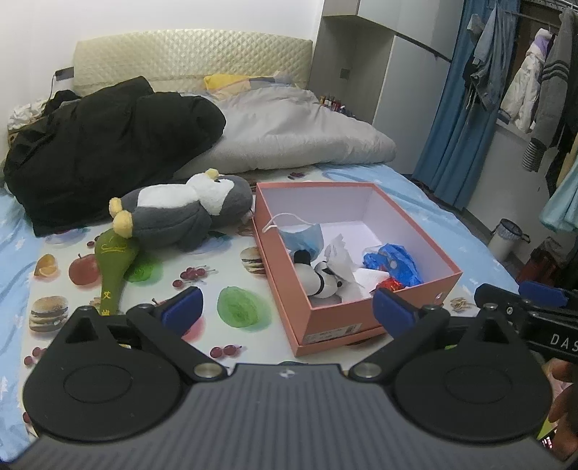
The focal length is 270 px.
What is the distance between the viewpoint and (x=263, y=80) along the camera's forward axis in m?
1.418

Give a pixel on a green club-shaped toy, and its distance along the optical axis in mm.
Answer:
[114, 264], 414 mm

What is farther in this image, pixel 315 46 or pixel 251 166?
pixel 315 46

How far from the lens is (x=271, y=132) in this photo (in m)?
0.864

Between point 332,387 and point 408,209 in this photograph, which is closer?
point 332,387

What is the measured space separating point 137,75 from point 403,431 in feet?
6.879

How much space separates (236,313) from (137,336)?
377 mm

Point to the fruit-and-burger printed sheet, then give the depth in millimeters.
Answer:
(231, 264), 533 millimeters

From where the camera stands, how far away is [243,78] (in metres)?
1.435

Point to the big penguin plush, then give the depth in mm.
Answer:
(181, 213), 495 mm

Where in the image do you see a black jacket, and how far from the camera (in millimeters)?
[108,145], 548 millimeters

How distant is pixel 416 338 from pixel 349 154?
3.234 ft

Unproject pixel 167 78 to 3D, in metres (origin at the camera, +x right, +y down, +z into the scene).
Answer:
(-0.853, -1.052, 1.563)

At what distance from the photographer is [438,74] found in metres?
1.813

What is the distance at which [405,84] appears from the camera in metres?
1.791

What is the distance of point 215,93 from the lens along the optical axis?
1384mm

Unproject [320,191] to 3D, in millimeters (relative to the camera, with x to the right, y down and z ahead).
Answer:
(74, -85, 631)

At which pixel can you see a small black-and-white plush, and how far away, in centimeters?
(322,278), 45.6 centimeters

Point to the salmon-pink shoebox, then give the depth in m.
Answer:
(327, 322), 0.346 m

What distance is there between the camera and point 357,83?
200.4 cm

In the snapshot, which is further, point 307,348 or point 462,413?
point 307,348

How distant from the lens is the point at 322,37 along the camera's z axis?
1.769m

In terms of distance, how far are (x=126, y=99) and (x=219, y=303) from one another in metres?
0.637
